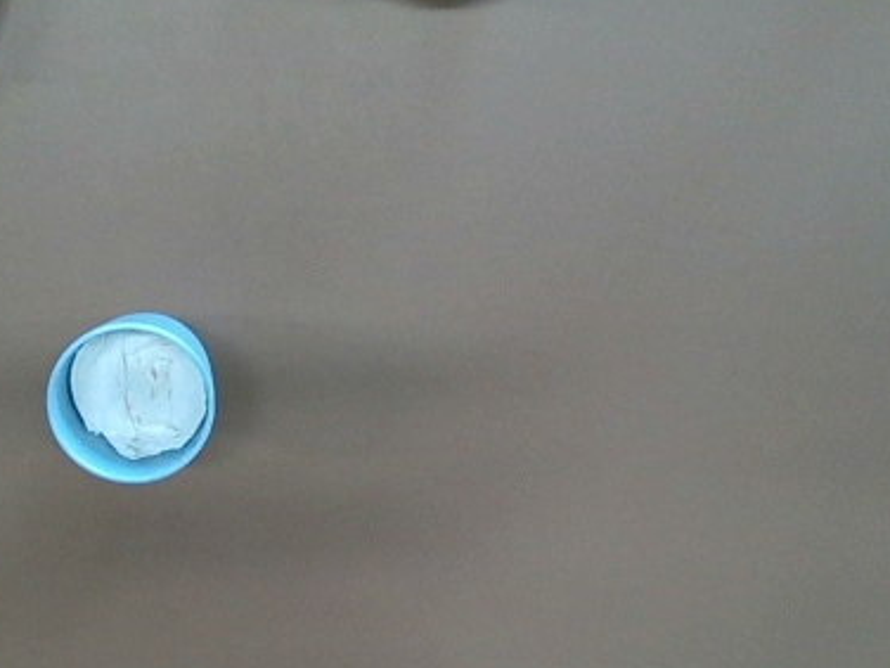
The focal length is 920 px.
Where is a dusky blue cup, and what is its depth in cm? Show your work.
Pixel: (86, 448)
Edges: (97, 327), (171, 475)
Span in pixels = √((171 − 97)² + (475 − 327)²) = 165 px
Real span ≈ 8.3 cm
Depth = focal length × real span / span in pixels = 920 × 8.3 / 165 = 46.3 cm
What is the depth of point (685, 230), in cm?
53.5
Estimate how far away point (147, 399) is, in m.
0.472
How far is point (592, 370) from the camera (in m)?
0.552
